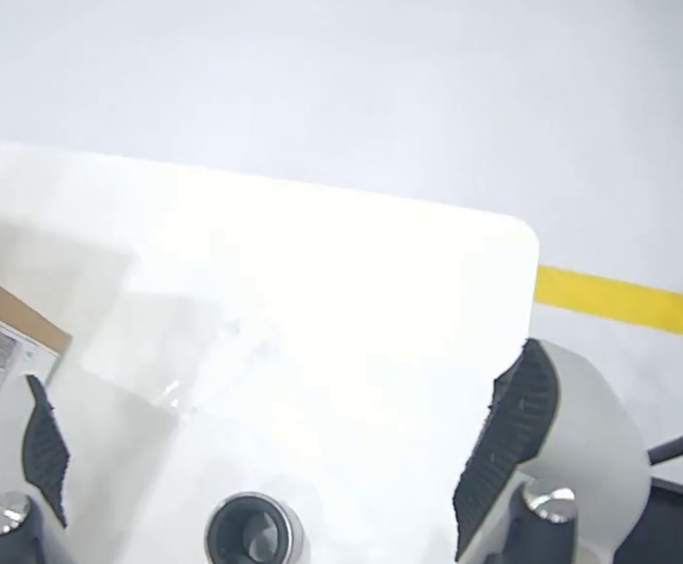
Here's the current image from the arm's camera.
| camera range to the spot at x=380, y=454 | 12.7 inches |
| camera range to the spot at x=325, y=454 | 12.7 inches |
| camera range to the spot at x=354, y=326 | 14.6 inches |
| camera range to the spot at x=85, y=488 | 12.3 inches |
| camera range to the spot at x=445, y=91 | 54.1 inches |
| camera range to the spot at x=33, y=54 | 60.5 inches |
